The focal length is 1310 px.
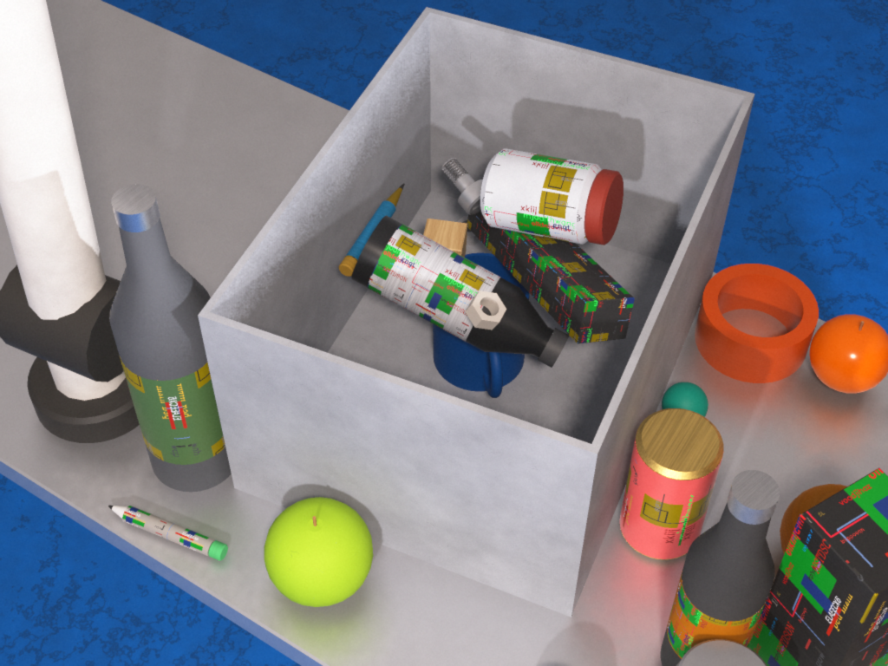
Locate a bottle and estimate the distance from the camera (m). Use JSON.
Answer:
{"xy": [451, 291], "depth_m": 1.035}

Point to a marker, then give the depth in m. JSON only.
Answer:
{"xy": [172, 532], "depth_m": 1.054}

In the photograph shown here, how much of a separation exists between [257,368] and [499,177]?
0.862 ft

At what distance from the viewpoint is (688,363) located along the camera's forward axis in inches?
46.71

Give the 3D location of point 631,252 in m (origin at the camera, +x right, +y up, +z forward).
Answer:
(0.183, 0.078, 1.273)

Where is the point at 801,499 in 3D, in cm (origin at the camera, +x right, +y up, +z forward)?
(27.9, -12.9, 101.9)

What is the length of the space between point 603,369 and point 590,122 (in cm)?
22.3

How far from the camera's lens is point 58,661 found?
174.1cm

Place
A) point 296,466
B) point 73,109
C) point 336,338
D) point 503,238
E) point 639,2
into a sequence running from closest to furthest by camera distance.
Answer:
point 296,466 → point 503,238 → point 336,338 → point 73,109 → point 639,2

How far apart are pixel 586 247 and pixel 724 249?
102.4 centimetres

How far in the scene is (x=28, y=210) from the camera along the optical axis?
3.129 feet

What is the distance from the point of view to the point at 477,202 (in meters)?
1.121

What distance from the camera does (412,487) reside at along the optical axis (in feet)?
3.212

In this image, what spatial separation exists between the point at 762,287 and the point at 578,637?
0.389 meters

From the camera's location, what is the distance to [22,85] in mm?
879

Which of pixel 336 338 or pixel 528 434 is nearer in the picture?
pixel 528 434

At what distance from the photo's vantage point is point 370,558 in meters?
1.003

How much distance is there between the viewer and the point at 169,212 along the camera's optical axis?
1311 mm
